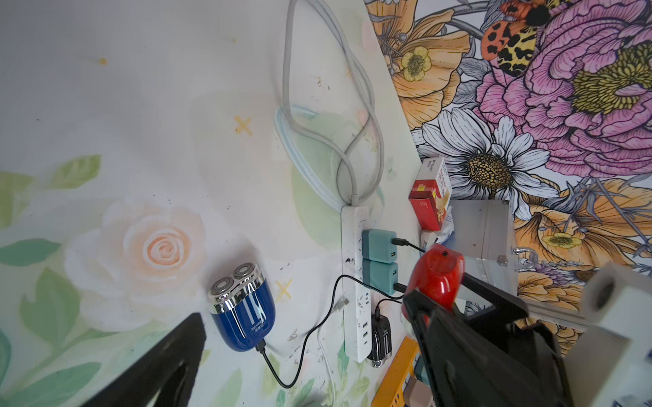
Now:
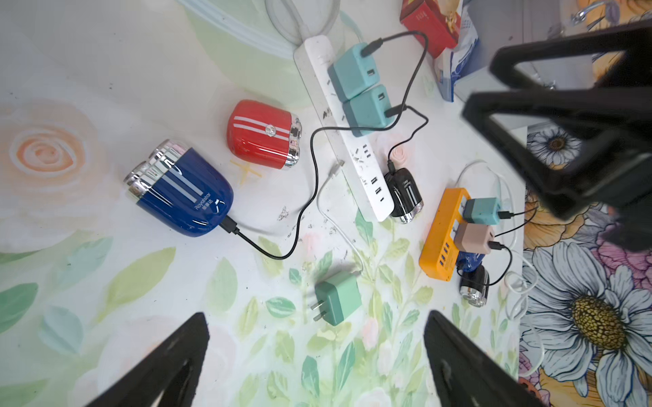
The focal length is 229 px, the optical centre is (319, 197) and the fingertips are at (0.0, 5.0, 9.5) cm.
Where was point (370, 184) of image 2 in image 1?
[362, 327]
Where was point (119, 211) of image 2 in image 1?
[188, 307]
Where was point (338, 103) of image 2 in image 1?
[360, 257]
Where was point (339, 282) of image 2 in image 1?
out of view
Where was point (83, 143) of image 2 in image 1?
[191, 247]
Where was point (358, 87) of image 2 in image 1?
[381, 259]
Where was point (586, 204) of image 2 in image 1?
out of view
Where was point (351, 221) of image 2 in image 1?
[336, 352]
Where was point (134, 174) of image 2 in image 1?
[224, 291]
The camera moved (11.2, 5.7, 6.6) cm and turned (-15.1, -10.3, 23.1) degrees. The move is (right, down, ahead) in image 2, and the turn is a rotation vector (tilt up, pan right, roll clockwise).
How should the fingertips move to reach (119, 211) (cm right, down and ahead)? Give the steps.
Same point in image 1: (188, 307)
Lens distortion: small
Corrected for the turn = (188, 307) rotated by (15.1, 10.3, -23.1) degrees = (280, 264)
Disparity in x = 280 − 119 = 161 px
Pixels from centre = 280 − 319 = -39 px
Depth = (focal length × move right − pixels from centre × move ahead) ÷ disparity = (229 × 11.2 − (-39) × 6.6) ÷ 161 = (2564.8 − (-257.4)) ÷ 161 = 2822.2 ÷ 161 = 17.5 cm
Right of the camera = (x − centre x) × depth ÷ focal length = (119 − 319) × 17.5 ÷ 229 = -15.3 cm
Down from the camera = (y − centre y) × depth ÷ focal length = (211 − 197) × 17.5 ÷ 229 = 1.1 cm
Offset = (right, down, depth) − fingertips = (-15.3, 1.1, 17.5) − (0.0, 5.0, 9.5) = (-15.3, -3.9, 8.0) cm
Would the fingertips close on that exact spot? no
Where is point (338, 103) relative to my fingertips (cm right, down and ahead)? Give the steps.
Same point in image 1: (360, 257)
Lens distortion: small
Corrected for the turn = (360, 257) rotated by (15.1, 10.3, -23.1) degrees = (411, 169)
Disparity in x = 411 − 338 = 73 px
Pixels from centre = 411 − 319 = 92 px
Depth = (focal length × move right − pixels from centre × move ahead) ÷ disparity = (229 × 11.2 − 92 × 6.6) ÷ 73 = (2564.8 − 607.2) ÷ 73 = 1957.6 ÷ 73 = 26.8 cm
Right of the camera ≈ 2.3 cm
Down from the camera ≈ -10.2 cm
Offset = (right, down, depth) − fingertips = (2.3, -10.2, 26.8) − (0.0, 5.0, 9.5) = (2.3, -15.2, 17.3) cm
Would the fingertips close on that exact spot? no
